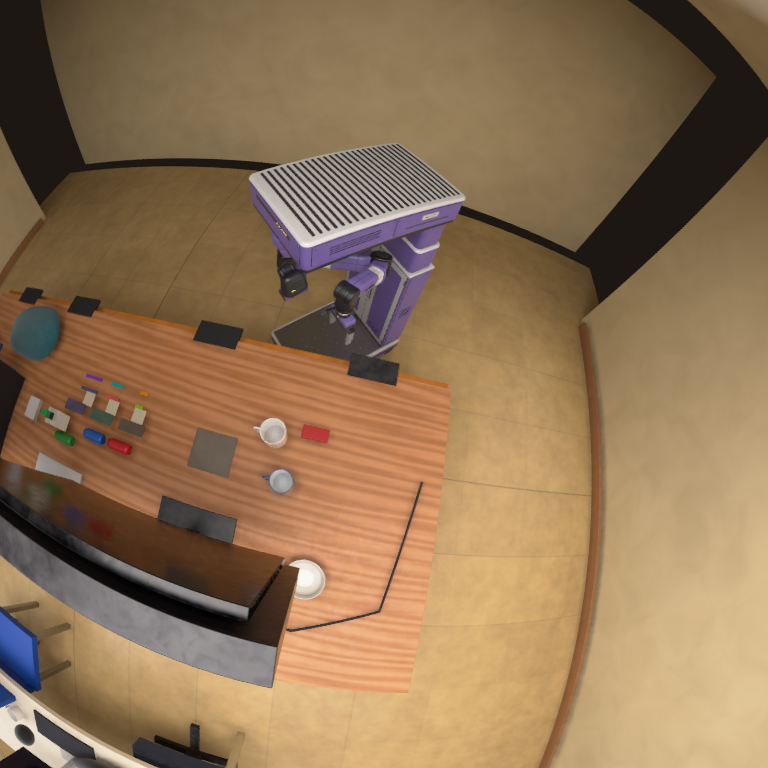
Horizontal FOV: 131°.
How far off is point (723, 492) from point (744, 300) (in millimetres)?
1227

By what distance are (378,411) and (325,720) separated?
2.133 m

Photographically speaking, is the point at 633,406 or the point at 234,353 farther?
the point at 633,406

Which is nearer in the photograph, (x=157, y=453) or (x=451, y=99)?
(x=157, y=453)

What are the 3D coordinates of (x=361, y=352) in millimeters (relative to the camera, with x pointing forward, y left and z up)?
(2240, 151, 212)

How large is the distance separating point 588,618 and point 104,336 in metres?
3.845

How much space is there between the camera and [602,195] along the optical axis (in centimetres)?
278.7

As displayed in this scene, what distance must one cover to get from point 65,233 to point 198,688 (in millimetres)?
4572

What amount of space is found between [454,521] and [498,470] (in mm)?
512

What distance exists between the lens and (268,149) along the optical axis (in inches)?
118.10

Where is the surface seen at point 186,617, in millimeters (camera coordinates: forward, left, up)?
(313, 261, -309)

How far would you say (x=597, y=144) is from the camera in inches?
89.34

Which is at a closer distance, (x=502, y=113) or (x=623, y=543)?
(x=623, y=543)

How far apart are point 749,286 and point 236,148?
194.42 inches

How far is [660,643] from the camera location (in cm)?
117.4

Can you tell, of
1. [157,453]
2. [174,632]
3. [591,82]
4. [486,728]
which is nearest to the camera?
[174,632]

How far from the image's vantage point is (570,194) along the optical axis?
9.602ft

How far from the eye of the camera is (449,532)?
2076 mm

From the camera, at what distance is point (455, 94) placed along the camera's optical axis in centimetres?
223.2

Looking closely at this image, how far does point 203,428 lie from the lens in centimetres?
133.2

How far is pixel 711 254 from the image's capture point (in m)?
1.468

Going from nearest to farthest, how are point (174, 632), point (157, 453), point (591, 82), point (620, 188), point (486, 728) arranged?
point (174, 632) → point (157, 453) → point (486, 728) → point (591, 82) → point (620, 188)

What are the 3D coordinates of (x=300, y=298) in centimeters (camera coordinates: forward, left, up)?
(253.2, 65.9, 67.5)
